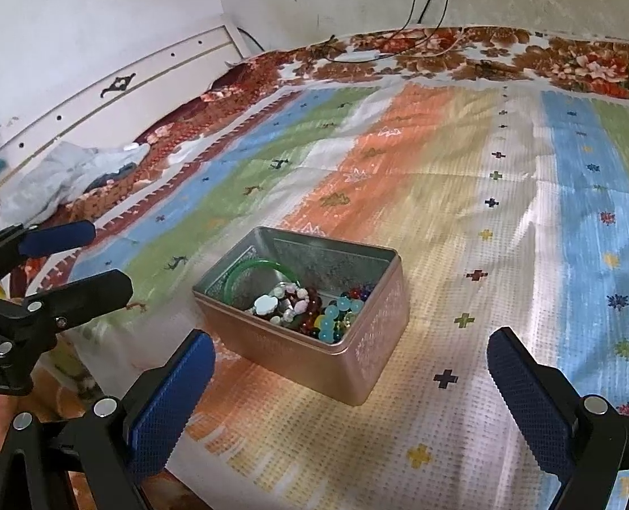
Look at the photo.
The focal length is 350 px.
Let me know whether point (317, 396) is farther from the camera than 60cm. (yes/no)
no
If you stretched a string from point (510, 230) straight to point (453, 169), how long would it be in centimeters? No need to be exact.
14cm
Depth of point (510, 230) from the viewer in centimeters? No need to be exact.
31cm
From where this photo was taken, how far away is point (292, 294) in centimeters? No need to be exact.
31cm
